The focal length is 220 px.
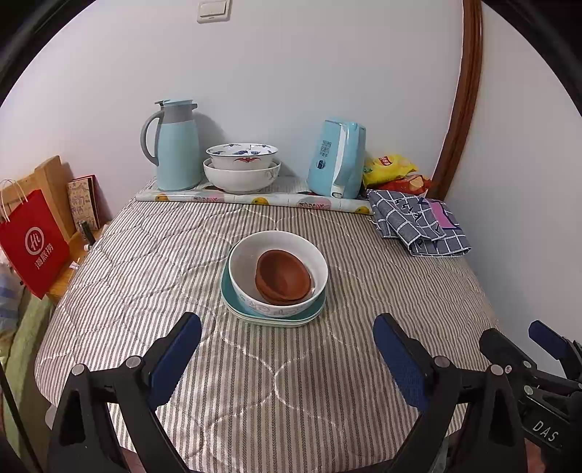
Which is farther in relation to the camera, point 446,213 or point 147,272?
point 446,213

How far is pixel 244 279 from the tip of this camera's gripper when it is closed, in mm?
148

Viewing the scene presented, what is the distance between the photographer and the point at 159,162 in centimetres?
46.7

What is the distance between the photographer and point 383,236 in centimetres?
46.2

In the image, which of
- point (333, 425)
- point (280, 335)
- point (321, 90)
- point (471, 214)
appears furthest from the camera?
point (471, 214)

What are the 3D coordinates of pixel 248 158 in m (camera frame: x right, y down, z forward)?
(-0.083, -0.207, 0.450)

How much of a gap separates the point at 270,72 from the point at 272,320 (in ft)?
1.965

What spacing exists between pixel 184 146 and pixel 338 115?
0.431 m

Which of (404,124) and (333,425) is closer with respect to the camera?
(333,425)

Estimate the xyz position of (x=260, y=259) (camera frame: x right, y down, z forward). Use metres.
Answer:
(-0.033, 0.008, 0.270)

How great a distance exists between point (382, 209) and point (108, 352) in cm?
58.1

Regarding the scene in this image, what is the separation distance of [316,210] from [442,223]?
1.122 ft

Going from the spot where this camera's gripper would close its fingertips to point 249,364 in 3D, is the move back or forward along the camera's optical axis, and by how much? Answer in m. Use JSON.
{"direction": "forward", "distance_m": 0.116}

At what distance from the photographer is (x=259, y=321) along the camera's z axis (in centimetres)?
26.3

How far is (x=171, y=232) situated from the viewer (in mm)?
408

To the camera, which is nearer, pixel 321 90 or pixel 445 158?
pixel 321 90

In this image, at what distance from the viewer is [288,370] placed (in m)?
0.245

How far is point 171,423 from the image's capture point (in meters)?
0.171

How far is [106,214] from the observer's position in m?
0.675

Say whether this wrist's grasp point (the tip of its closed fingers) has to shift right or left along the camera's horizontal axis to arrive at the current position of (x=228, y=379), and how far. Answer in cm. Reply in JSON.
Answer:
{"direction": "left", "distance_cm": 6.9}

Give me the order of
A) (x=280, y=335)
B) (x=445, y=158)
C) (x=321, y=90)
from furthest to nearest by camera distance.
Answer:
(x=445, y=158) > (x=321, y=90) > (x=280, y=335)

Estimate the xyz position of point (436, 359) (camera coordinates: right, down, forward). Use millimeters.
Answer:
(59, 42, 67)

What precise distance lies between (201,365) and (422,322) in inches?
13.37

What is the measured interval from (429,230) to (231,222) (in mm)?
463

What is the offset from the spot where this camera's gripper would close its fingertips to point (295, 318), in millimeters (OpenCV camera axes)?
(11, 45, 134)

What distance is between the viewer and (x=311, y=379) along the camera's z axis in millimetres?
239

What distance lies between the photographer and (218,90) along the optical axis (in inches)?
18.62
